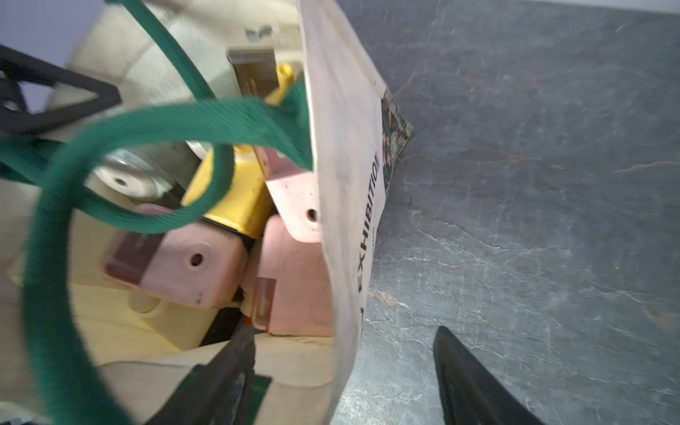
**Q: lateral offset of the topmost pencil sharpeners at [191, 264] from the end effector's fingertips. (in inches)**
Just about 4.0 inches to the left.

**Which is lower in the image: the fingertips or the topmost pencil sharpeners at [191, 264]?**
In the image, the fingertips appear lower than the topmost pencil sharpeners at [191, 264].

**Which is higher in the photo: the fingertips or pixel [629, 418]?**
In the photo, the fingertips appear higher than pixel [629, 418].

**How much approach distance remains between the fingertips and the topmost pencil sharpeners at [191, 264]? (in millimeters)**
63 millimeters more.

